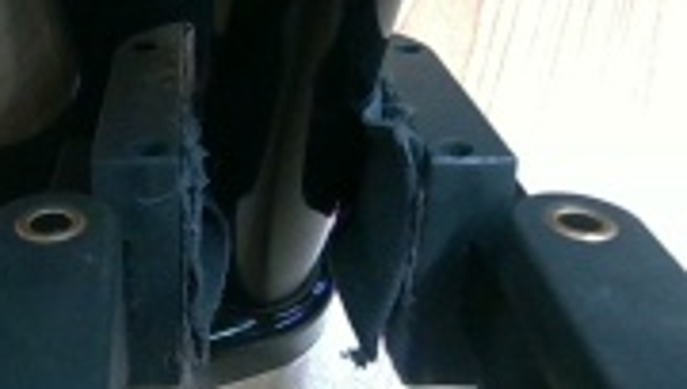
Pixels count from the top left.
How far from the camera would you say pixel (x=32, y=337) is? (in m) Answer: Approx. 0.060 m
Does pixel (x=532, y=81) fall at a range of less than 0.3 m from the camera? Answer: Yes
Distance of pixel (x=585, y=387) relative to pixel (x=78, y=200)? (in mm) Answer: Approx. 45 mm
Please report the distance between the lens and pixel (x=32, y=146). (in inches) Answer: Approx. 4.3 in
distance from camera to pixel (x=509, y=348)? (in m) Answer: Approx. 0.080 m
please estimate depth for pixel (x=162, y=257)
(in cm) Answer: Approx. 8.0 cm
